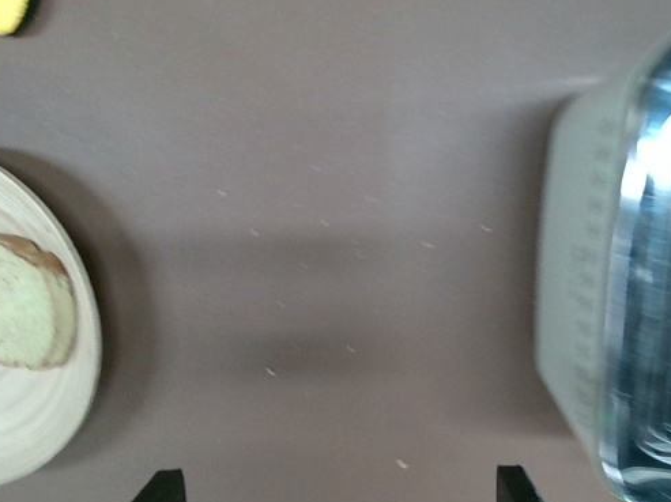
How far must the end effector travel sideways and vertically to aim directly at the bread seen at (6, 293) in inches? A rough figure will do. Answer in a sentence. In its own frame, the gripper should go toward the bread seen at (6, 293) by 11 inches left and 1 inch up.
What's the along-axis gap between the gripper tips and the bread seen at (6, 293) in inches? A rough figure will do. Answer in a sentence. The gripper's remaining advance to be level with the bread seen at (6, 293) is 10 inches.
